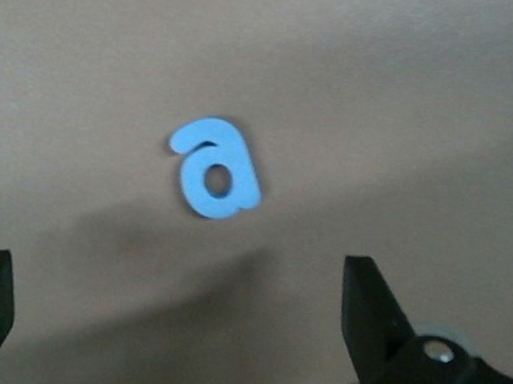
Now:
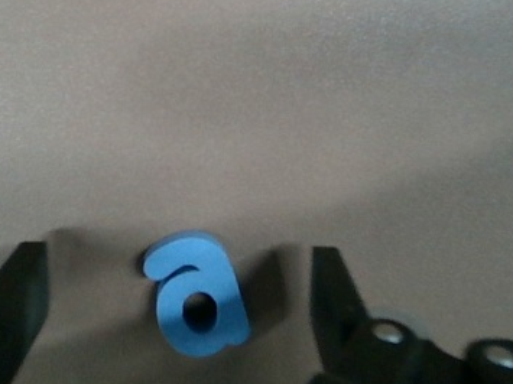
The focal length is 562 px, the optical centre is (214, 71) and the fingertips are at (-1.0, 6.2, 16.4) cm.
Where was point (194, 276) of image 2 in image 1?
[214, 151]
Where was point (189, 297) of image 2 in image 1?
[209, 169]
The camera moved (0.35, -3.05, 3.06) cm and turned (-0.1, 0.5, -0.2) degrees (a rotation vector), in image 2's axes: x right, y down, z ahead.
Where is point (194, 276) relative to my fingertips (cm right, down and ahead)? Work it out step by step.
In image 1: (214, 151)
Lens distortion: small
Corrected for the turn = (214, 151) rotated by (0.1, -0.5, 0.2) degrees = (209, 150)
Shift in y = 150 - 276 = -126 px
Pixels from centre = 150 - 71 = 79 px
Depth = (focal length · move down - pixels from centre · move ahead) / shift = (562 · (-3.05) - 79 · 3.06) / (-126) = (-1714.1 - 241.74) / (-126) = -1955.84 / (-126) = 15.5 cm
Right of the camera = (x - centre x) · depth / focal length = (194 - 214) · 15.5 / 562 = -0.6 cm
Down from the camera = (y - centre y) · depth / focal length = (276 - 71) · 15.5 / 562 = 5.7 cm
Offset = (right, down, depth) - fingertips = (-0.6, 5.7, 15.5) - (-1.0, 6.2, 16.4) = (0.4, -0.5, -0.9) cm
Would the fingertips close on that exact spot? yes
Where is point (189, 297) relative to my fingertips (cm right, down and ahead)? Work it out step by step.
In image 1: (209, 169)
Lens distortion: small
Corrected for the turn = (209, 169) rotated by (0.1, -0.5, 0.2) degrees = (204, 168)
Shift in y = 168 - 297 = -129 px
Pixels from centre = 168 - 71 = 97 px
Depth = (focal length · move down - pixels from centre · move ahead) / shift = (562 · (-3.05) - 97 · 3.06) / (-129) = (-1714.1 - 296.82) / (-129) = -2010.92 / (-129) = 15.6 cm
Right of the camera = (x - centre x) · depth / focal length = (189 - 214) · 15.6 / 562 = -0.7 cm
Down from the camera = (y - centre y) · depth / focal length = (297 - 71) · 15.6 / 562 = 6.3 cm
Offset = (right, down, depth) - fingertips = (-0.7, 6.3, 15.6) - (-1.0, 6.2, 16.4) = (0.3, 0.1, -0.8) cm
Would the fingertips close on that exact spot? yes
